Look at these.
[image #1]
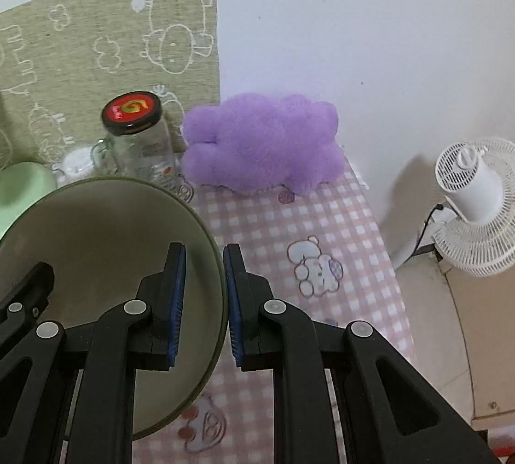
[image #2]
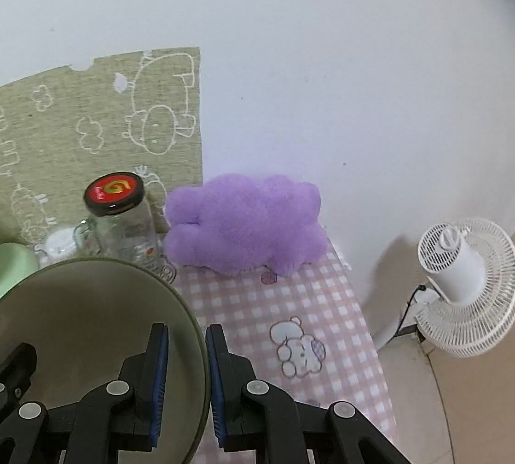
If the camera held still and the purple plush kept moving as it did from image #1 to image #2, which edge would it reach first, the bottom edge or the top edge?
The bottom edge

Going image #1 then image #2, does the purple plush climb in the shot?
No

